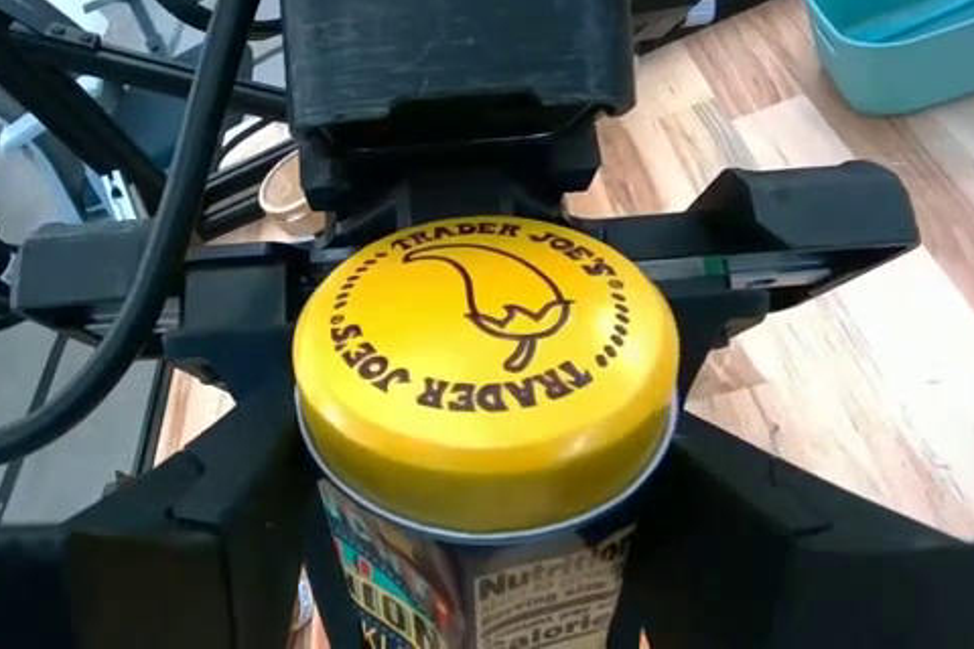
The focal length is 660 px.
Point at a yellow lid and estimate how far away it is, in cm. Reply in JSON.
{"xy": [488, 341], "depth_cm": 7.6}
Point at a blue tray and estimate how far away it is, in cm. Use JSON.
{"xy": [893, 23], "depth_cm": 40.4}
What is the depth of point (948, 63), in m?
0.336
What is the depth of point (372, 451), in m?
0.070
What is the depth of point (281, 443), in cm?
7.8
